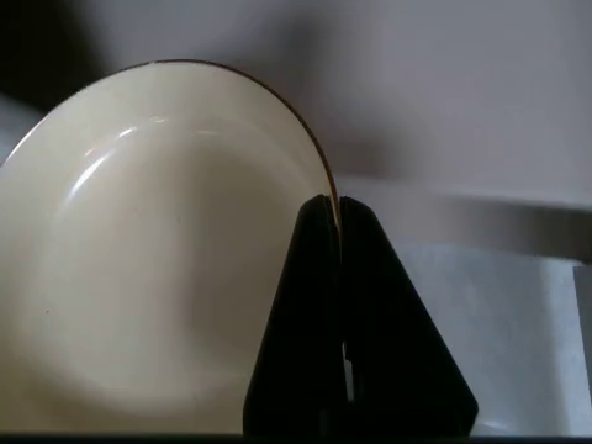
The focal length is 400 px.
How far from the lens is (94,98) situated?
15.2 centimetres

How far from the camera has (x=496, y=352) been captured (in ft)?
1.85

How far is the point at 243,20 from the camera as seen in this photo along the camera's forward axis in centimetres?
28.4

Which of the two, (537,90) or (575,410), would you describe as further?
(575,410)

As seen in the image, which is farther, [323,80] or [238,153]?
[323,80]

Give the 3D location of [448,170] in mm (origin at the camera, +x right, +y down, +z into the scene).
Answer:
(88, -30, 229)

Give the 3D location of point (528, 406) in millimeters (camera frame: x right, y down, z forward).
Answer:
(323, 257, 549)

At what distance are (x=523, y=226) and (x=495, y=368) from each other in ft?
0.77

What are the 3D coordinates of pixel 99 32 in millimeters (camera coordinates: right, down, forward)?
(-155, -149, 317)

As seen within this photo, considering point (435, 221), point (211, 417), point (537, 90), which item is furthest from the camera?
point (435, 221)

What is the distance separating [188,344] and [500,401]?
0.57 metres

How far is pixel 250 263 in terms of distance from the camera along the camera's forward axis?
144 millimetres

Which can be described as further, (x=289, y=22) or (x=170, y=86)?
(x=289, y=22)

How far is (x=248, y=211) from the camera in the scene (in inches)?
5.77

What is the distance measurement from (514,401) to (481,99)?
0.50 metres

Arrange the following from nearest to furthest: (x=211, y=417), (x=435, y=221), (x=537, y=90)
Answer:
(x=211, y=417), (x=537, y=90), (x=435, y=221)

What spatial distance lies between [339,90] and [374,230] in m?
0.18

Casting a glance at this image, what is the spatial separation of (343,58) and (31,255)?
206 mm

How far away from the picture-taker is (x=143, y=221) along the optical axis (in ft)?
0.52

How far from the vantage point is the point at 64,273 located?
156 millimetres

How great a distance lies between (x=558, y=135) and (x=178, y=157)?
0.20 meters

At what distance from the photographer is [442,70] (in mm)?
240

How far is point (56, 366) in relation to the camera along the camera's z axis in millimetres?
145
